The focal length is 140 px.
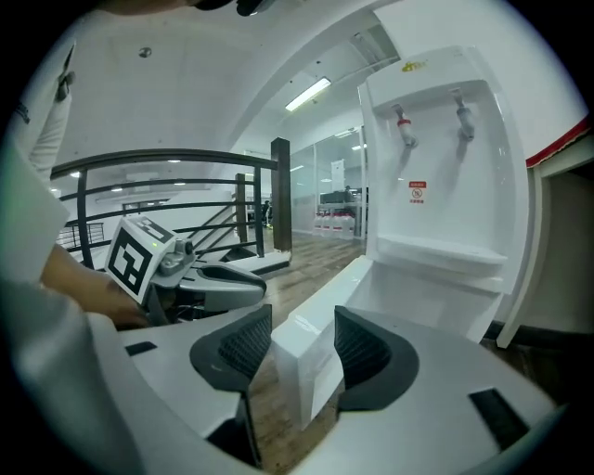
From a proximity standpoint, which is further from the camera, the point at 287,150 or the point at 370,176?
the point at 287,150

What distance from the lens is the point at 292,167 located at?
12.011ft

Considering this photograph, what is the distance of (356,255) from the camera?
1.61m

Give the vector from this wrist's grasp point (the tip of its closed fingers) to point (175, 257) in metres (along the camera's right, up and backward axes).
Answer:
(-0.145, 0.031, -0.034)

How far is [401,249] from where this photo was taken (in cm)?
23.0

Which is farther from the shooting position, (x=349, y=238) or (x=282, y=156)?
(x=349, y=238)

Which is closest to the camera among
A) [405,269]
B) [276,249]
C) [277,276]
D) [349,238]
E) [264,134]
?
[405,269]

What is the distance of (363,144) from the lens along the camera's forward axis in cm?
225.0

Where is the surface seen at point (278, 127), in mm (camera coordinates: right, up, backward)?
(-539, 3124, -3288)

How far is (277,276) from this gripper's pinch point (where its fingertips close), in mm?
1085

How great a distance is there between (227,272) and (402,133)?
369 millimetres

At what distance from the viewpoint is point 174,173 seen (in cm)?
384.5

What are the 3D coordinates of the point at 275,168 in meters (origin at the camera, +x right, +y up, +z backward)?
(-0.213, 0.659, -1.208)

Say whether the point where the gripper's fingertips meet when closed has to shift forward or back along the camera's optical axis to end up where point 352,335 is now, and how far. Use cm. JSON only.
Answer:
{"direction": "back", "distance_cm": 2.8}

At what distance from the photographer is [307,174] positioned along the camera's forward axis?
10.967ft

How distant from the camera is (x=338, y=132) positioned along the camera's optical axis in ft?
8.23

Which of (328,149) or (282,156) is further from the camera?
(328,149)

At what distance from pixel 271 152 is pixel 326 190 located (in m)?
2.06

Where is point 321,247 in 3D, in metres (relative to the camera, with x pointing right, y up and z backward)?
(0.348, -0.118, -2.068)

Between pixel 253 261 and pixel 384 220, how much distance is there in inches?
46.20

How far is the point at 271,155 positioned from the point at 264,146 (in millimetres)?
2723

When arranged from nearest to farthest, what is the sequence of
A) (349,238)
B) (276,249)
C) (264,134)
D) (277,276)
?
(277,276) → (276,249) → (349,238) → (264,134)

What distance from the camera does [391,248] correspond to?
0.25m

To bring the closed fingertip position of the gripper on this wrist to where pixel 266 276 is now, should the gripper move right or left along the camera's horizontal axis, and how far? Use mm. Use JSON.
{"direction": "left", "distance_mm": 252}

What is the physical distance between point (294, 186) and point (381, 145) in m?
3.72

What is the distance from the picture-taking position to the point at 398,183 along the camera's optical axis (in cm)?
24.1
